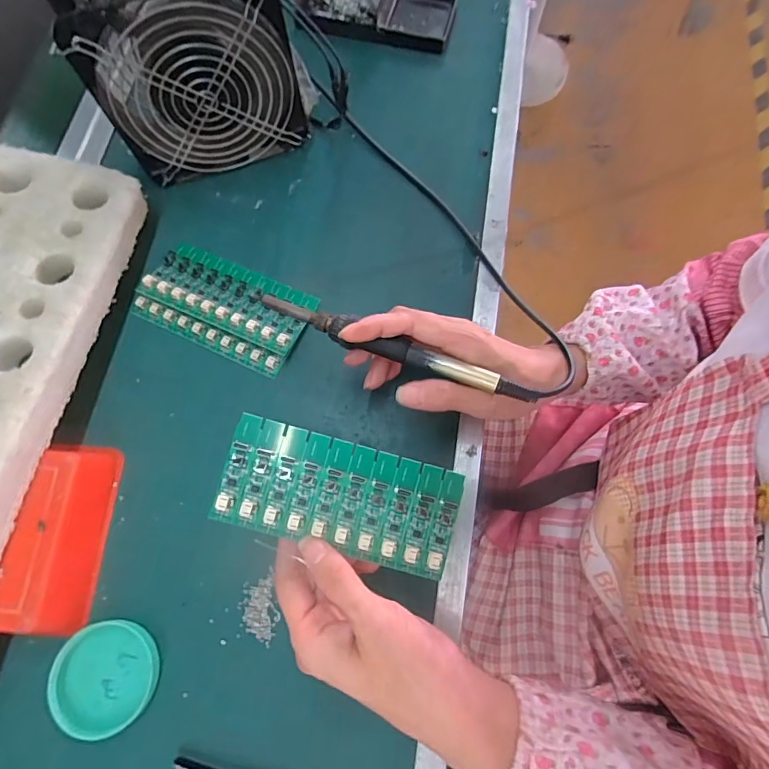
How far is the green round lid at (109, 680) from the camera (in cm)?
30.5
